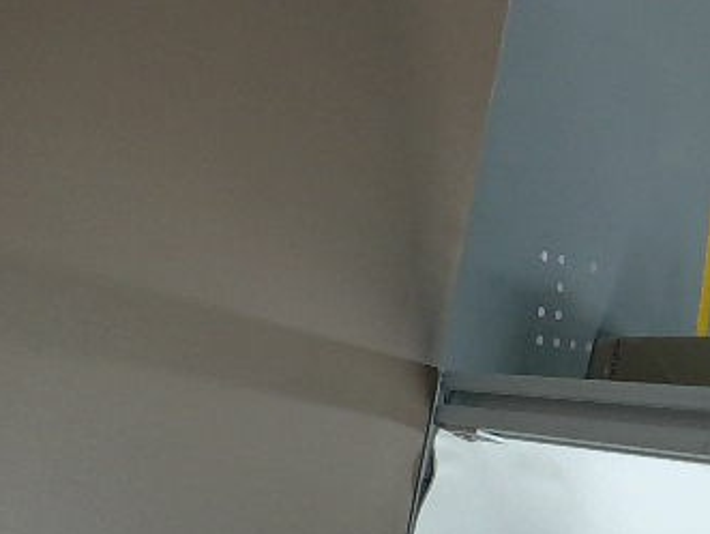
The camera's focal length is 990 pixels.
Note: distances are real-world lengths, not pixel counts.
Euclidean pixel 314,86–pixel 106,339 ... 159 mm
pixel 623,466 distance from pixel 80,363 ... 389 mm
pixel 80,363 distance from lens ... 395 mm
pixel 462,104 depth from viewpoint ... 534 mm
